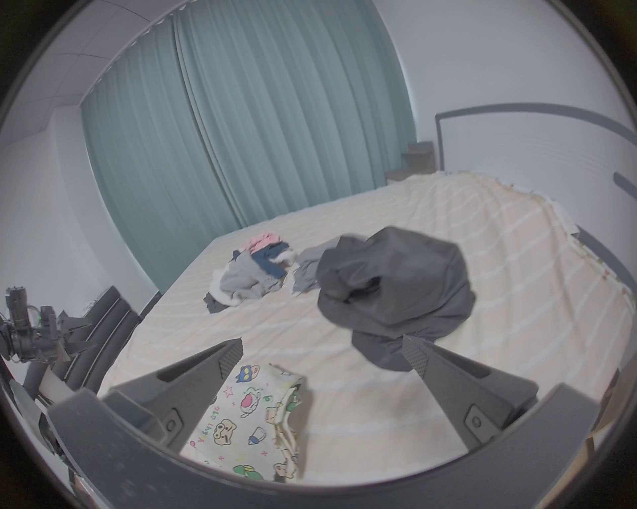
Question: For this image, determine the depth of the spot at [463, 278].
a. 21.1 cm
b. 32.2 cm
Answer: a

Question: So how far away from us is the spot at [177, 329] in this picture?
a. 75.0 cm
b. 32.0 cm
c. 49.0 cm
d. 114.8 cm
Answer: c

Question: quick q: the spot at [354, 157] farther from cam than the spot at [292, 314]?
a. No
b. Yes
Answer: b

